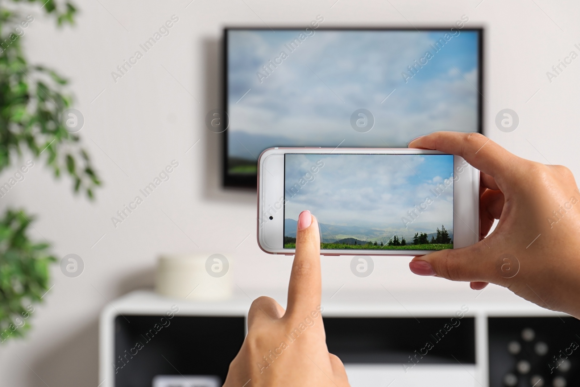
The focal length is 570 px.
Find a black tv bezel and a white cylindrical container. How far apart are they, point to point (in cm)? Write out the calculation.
Black tv bezel: pixel (224, 62), depth ~ 201.7 cm
White cylindrical container: pixel (194, 276), depth ~ 182.9 cm
Offset across the image ~ 73.6 cm
Depth offset = 201.7 - 182.9 = 18.8 cm
Total distance = sqrt(offset across the image**2 + depth offset**2) = sqrt(73.6**2 + 18.8**2) = 76.0 cm
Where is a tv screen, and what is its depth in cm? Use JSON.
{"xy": [345, 89], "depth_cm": 201.8}
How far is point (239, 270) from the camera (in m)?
2.072
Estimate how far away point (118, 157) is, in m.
2.091
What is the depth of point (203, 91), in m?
2.081
